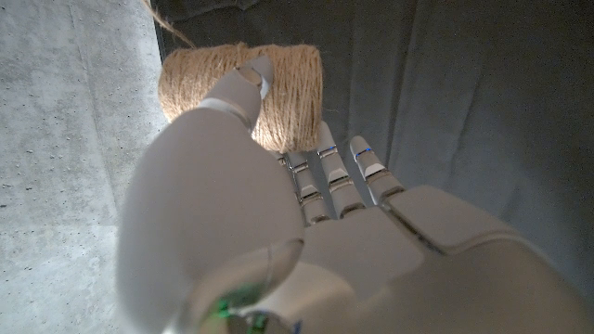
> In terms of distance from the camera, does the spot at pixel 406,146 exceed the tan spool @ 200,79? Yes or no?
yes
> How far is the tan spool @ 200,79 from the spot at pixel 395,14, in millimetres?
about 382 mm
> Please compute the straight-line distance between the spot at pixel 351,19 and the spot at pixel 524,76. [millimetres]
about 279 mm
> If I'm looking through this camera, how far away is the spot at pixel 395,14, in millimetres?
about 353 mm
